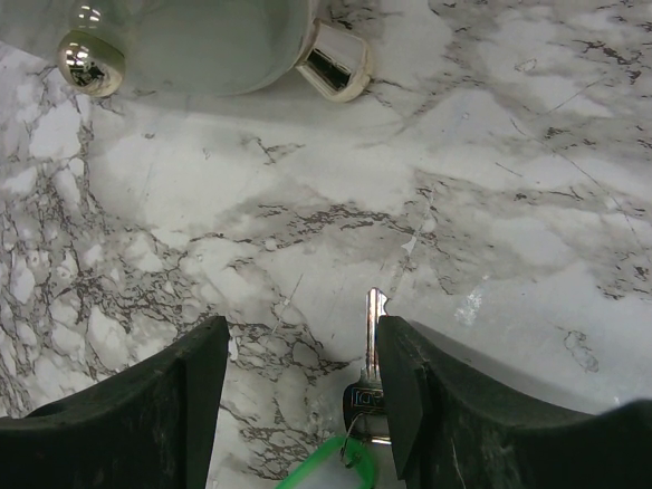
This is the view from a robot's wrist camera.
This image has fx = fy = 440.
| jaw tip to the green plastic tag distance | 2.4 inches |
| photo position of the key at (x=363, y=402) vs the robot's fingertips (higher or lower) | lower |
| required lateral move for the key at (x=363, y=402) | right |
